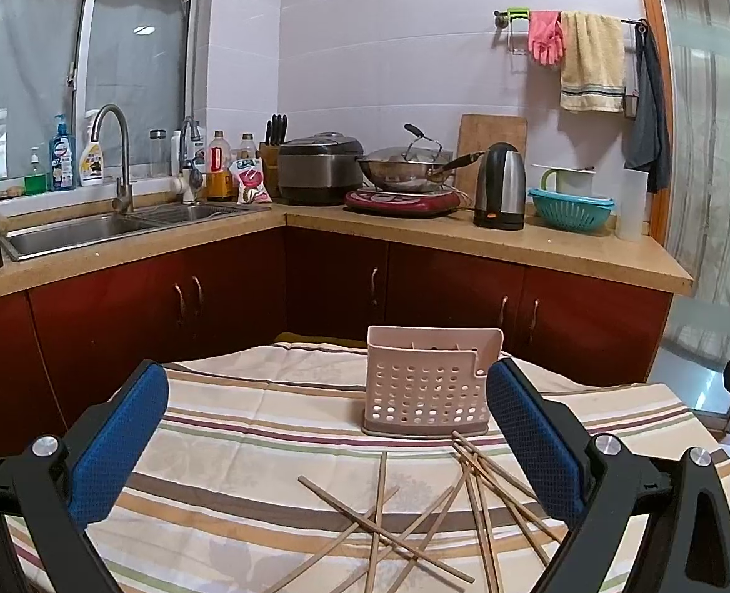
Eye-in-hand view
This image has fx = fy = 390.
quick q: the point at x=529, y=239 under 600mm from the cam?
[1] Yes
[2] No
[2] No
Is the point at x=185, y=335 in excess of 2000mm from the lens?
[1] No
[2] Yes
[1] No
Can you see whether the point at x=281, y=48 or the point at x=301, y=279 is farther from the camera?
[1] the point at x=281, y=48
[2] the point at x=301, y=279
[1] the point at x=281, y=48
